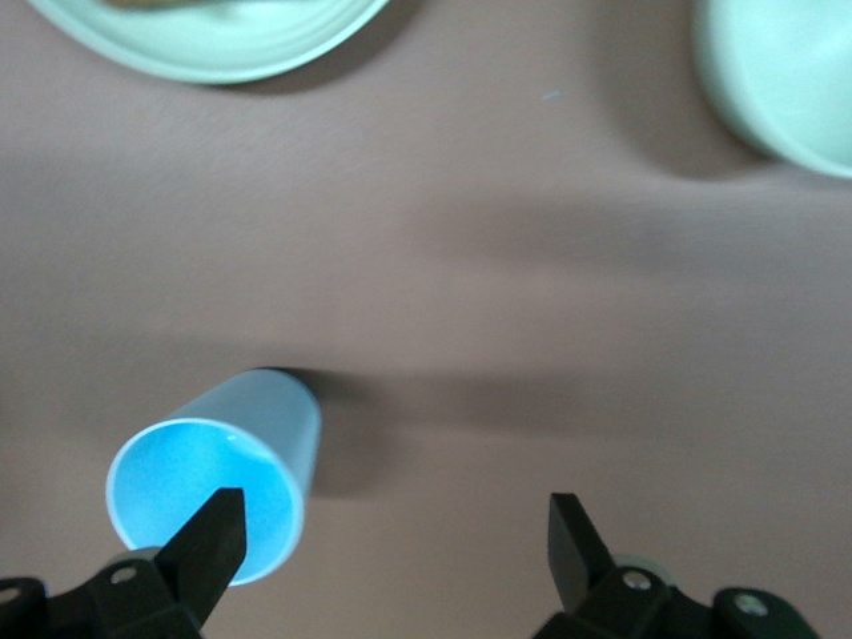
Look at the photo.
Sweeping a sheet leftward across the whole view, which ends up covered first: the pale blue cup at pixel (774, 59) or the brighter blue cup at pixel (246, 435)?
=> the pale blue cup
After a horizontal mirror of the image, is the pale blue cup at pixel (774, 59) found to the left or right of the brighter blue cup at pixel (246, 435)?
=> left
